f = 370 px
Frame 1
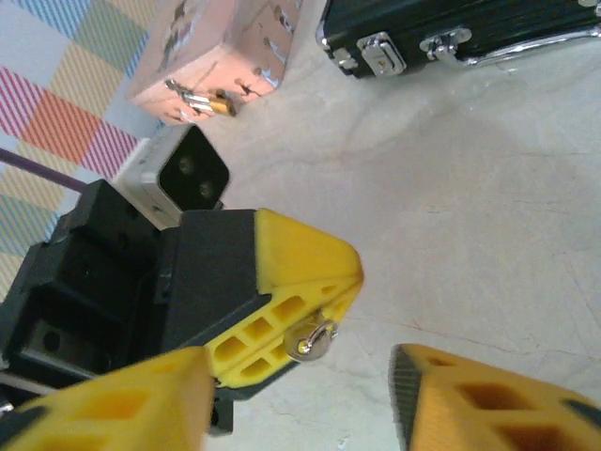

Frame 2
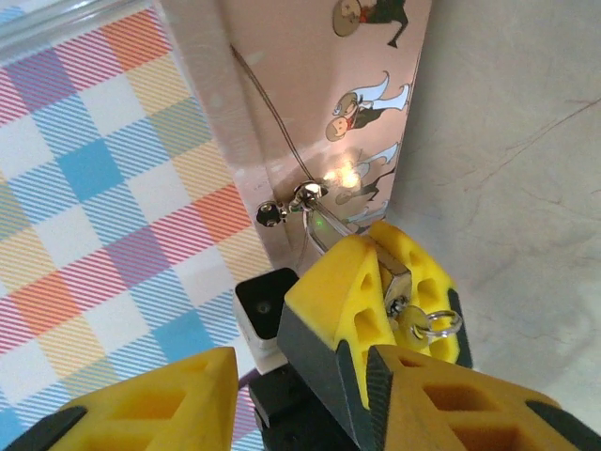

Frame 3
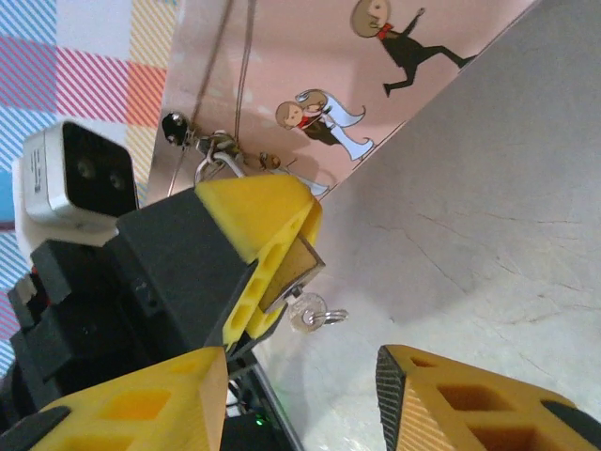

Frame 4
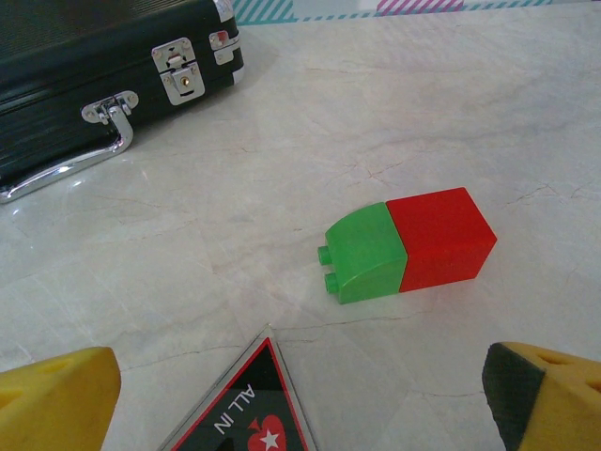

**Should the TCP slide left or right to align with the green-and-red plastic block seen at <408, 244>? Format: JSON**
{"estimate": "right"}

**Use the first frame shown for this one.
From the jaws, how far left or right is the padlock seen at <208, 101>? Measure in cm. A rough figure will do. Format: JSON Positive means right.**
{"right_cm": -12}

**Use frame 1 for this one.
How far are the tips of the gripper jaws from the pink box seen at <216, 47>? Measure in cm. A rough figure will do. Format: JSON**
{"estimate_cm": 38}

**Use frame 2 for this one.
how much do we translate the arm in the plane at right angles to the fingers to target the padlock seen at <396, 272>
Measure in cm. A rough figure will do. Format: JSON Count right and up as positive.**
{"right_cm": 3, "up_cm": 0}

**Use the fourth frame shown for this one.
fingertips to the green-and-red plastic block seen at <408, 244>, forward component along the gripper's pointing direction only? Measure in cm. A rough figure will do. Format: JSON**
{"estimate_cm": 7}

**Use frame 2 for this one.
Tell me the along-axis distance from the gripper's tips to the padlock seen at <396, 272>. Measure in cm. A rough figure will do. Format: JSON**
{"estimate_cm": 4}

